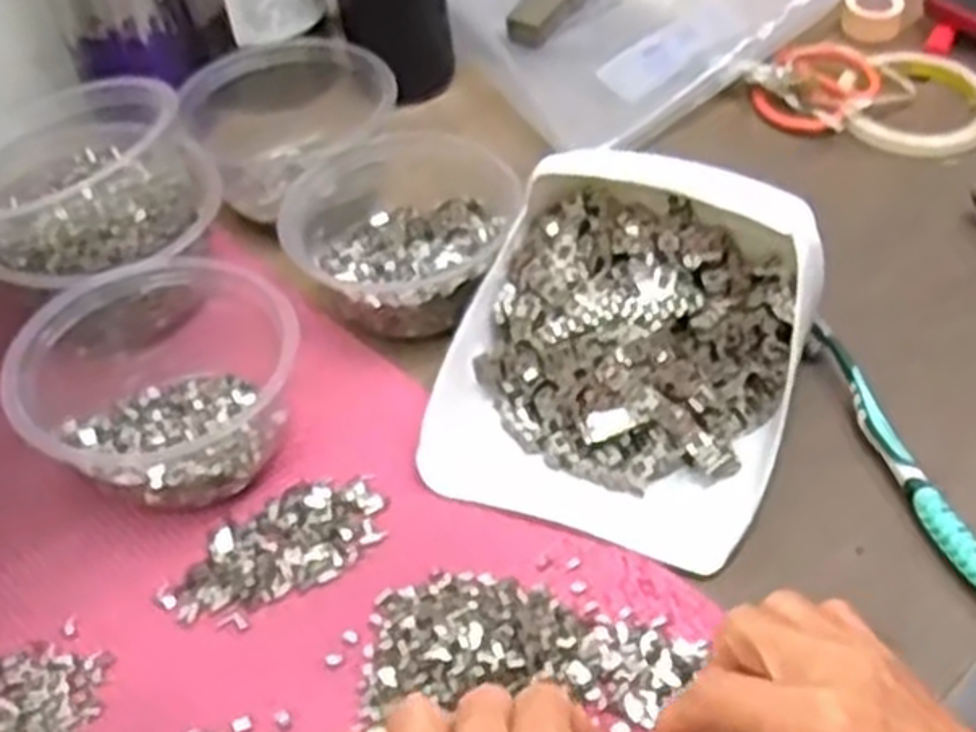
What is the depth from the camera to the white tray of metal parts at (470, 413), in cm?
51.4
